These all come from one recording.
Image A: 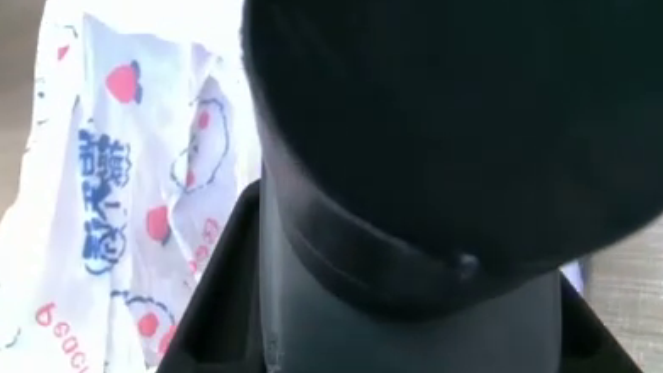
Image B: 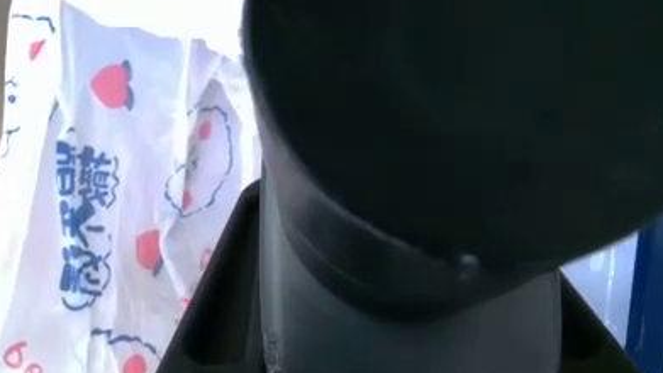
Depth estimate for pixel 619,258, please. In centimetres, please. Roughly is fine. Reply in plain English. I'd estimate 15 cm.
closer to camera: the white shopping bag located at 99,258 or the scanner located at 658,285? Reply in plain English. The scanner.
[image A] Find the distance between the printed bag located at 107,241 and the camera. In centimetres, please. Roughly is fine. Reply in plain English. Its depth is about 40 cm.
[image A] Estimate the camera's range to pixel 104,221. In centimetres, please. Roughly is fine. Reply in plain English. 39 cm.
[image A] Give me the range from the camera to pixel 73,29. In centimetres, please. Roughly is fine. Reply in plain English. The depth is 36 cm.
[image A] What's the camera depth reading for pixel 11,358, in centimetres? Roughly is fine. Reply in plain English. Around 36 cm.
